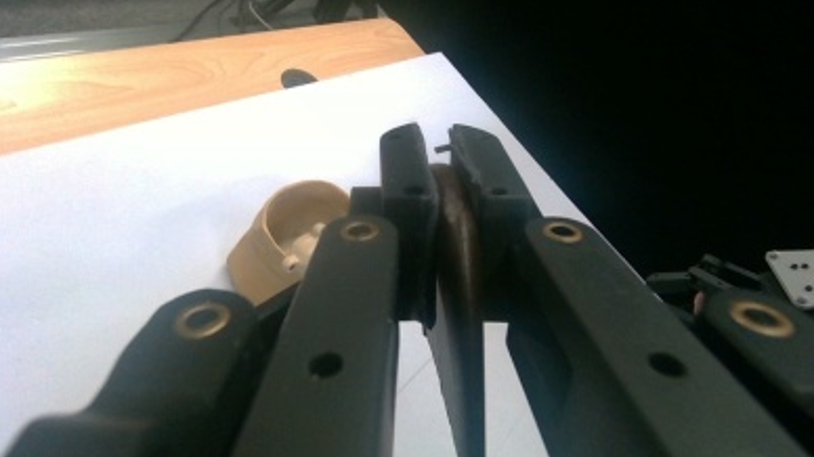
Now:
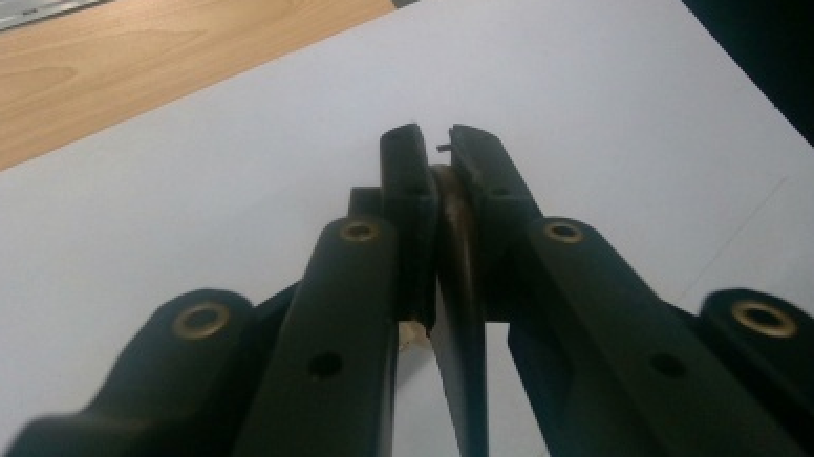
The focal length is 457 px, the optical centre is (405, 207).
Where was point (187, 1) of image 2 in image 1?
[118, 64]
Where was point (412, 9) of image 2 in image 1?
[299, 89]
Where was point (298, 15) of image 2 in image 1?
[209, 85]
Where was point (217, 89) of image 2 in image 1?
[143, 126]
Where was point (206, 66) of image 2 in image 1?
[132, 112]
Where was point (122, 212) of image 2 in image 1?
[58, 207]
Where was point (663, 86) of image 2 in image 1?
hidden
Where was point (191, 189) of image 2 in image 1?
[119, 195]
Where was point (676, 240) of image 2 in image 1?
hidden
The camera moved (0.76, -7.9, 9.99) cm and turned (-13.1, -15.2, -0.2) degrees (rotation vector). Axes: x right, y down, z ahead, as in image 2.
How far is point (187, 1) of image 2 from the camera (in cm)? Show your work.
Same point in image 1: (118, 64)
Lens distortion: small
Without the rotation = (118, 64) rotated by (13.1, 15.2, 0.2) degrees = (248, -36)
Parallax in x = 248 - 187 = 61 px
Pixels from centre = 248 - 405 = -157 px
Depth = (focal length * move right - pixels from centre * move ahead) / parallax = (457 * 0.76 - (-157) * 9.99) / 61 = (347.32 - (-1568.43)) / 61 = 1915.75 / 61 = 31.4 cm
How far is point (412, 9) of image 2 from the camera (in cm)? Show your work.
Same point in image 1: (299, 89)
Lens distortion: small
Without the rotation = (299, 89) rotated by (13.1, 15.2, 0.2) degrees = (419, -27)
Parallax in y = -27 - 9 = -36 px
Pixels from centre = -27 - 207 = -234 px
Depth = (focal length * move down - pixels from centre * move ahead) / parallax = (457 * (-7.9) - (-234) * 9.99) / (-36) = (-3610.3 - (-2337.66)) / (-36) = -1272.64 / (-36) = 35.4 cm
